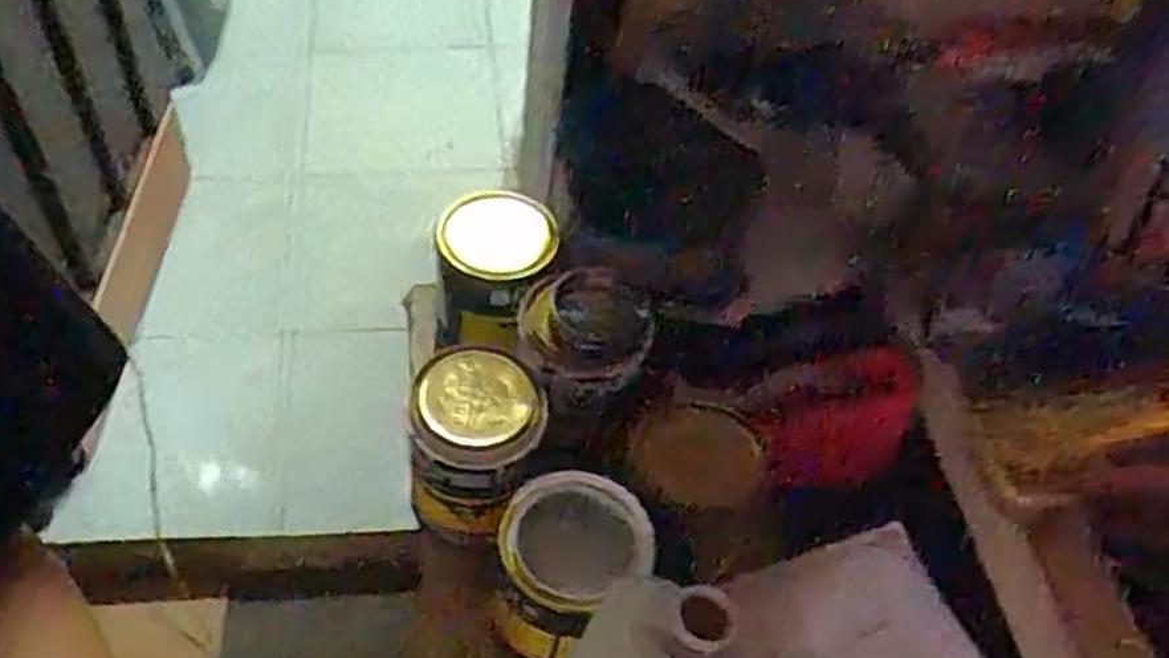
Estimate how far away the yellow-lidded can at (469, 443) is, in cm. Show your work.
Edge pixels: (478, 347), (478, 539)
Real size ≈ 14.5 cm
Size in the image = 539 − 347 = 192 px
Focal length ≈ 940 px
Distance = focal length × real size / size in the image = 940 × 14.5 / 192 = 71.0 cm
